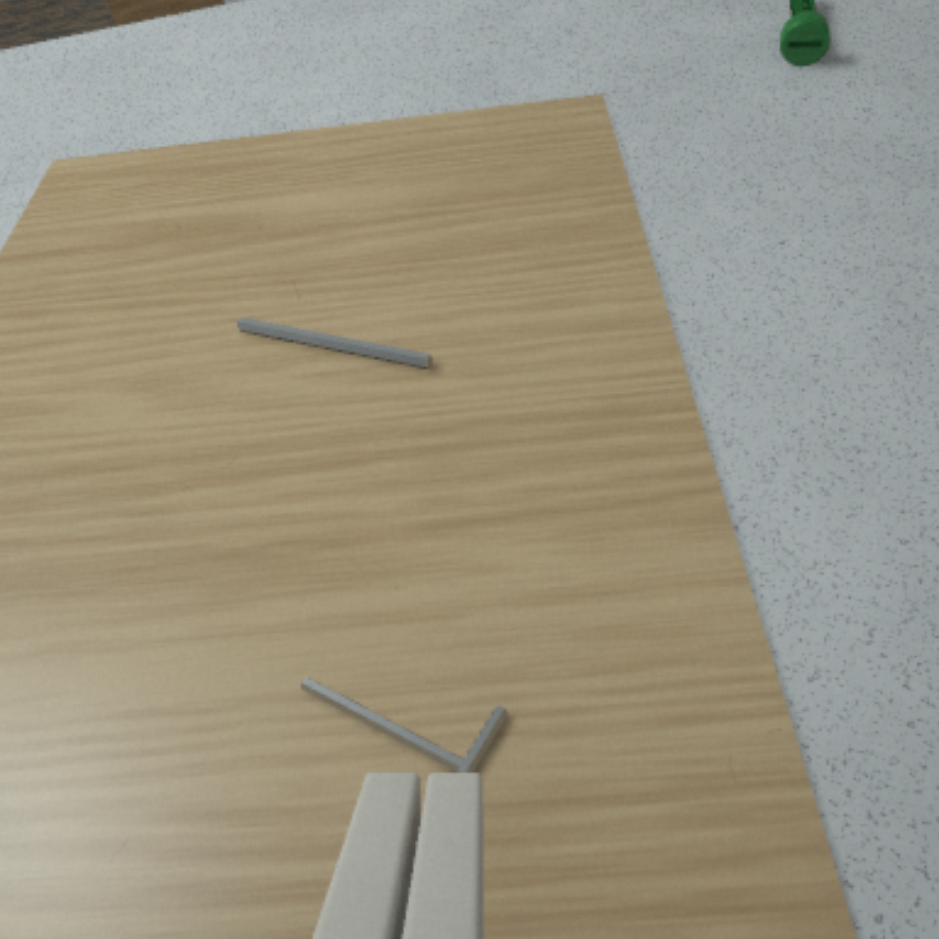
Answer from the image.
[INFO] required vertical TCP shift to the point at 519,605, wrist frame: 1.5 cm up
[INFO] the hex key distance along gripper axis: 7.8 cm
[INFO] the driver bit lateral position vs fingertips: 4.4 cm to the left
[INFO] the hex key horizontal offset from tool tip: 0.9 cm to the left
